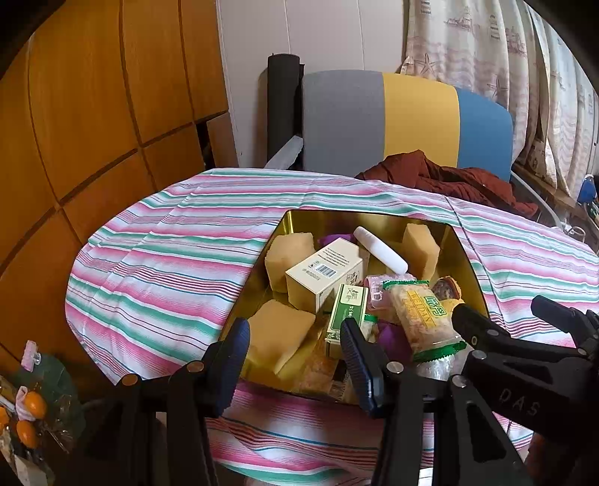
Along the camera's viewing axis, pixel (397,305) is 8.3 inches out.
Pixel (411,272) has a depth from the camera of 11.2 inches.
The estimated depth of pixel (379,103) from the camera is 31.0 inches.
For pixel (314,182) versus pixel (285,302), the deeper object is pixel (314,182).
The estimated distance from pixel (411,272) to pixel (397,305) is 3.9 inches.
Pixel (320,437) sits 6.4 inches from the camera.
